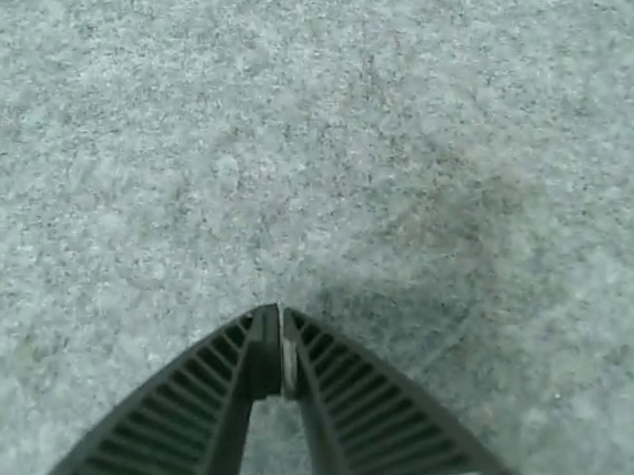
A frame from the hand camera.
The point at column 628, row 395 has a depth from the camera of 16.0 cm.
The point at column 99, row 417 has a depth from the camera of 15.4 cm.
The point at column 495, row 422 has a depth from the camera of 15.6 cm.
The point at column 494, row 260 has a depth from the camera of 17.5 cm.
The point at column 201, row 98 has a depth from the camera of 19.7 cm.
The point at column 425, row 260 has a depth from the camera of 17.5 cm.
